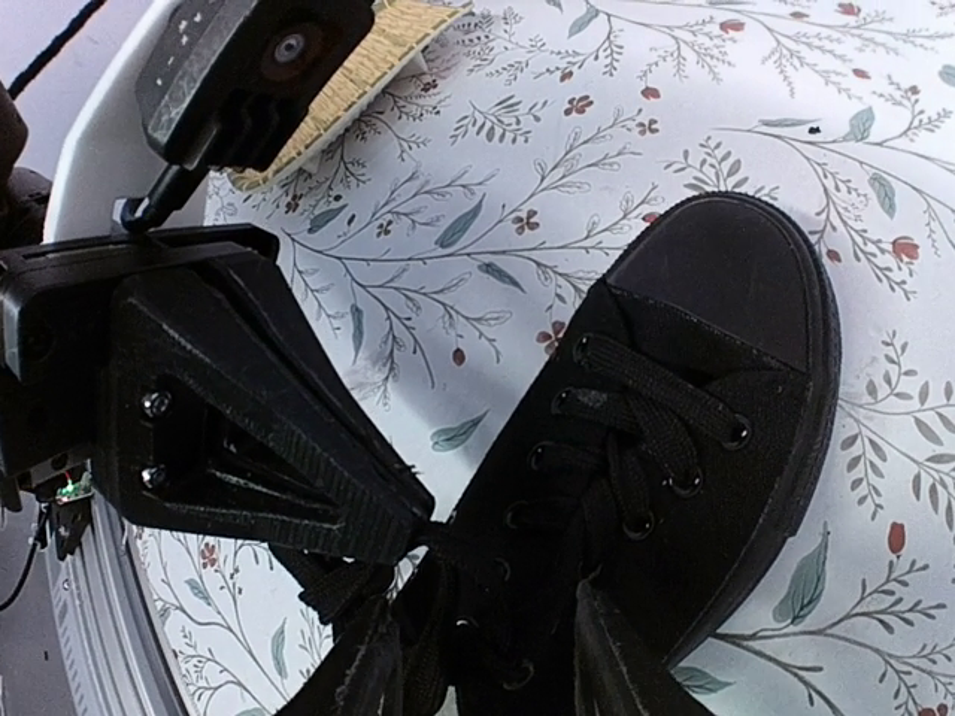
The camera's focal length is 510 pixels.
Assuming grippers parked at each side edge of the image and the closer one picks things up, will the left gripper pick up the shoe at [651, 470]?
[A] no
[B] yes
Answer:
A
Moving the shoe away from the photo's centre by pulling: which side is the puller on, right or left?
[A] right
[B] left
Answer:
A
